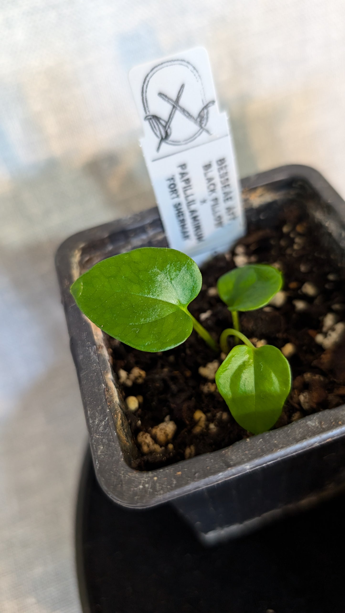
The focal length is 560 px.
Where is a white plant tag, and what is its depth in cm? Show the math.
Pixel: (189, 154)
Edge pixels: (169, 56), (210, 257)
Size in pixels = sqrt((210 - 169)^2 + (257 - 56)^2) = 205 px
True size: about 4.9 cm
Distance = focal length * true size / size in pixels = 560 * 4.9 / 205 = 13.4 cm
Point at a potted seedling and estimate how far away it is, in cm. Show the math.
Pixel: (166, 320)
Edge pixels: (96, 263), (289, 385)
Size in pixels = sqrt((289 - 96)^2 + (385 - 263)^2) = 228 px
True size: about 4.7 cm
Distance = focal length * true size / size in pixels = 560 * 4.7 / 228 = 11.5 cm
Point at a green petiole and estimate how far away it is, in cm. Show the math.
Pixel: (204, 333)
Edge pixels: (186, 310), (217, 350)
Size in pixels = sqrt((217 - 186)^2 + (350 - 310)^2) = 51 px
True size: about 1.3 cm
Distance = focal length * true size / size in pixels = 560 * 1.3 / 51 = 14.3 cm
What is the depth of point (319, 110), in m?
0.175
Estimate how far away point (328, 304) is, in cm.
14.5
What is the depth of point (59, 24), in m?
0.135
